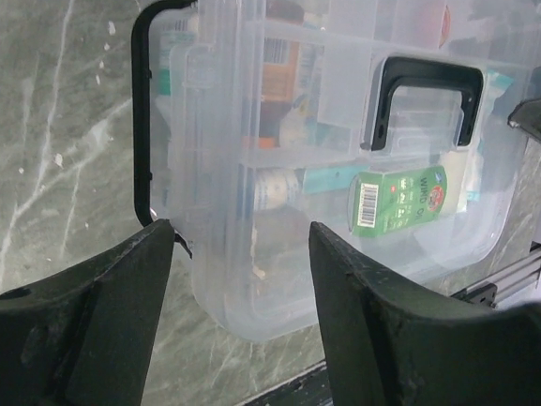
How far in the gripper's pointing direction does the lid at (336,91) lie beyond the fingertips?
37 millimeters
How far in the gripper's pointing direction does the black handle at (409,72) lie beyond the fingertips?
57 millimeters
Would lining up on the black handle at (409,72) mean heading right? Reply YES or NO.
YES
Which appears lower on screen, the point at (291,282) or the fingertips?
the point at (291,282)
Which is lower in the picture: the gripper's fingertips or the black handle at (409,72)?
the gripper's fingertips
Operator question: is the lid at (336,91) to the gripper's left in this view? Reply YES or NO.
NO
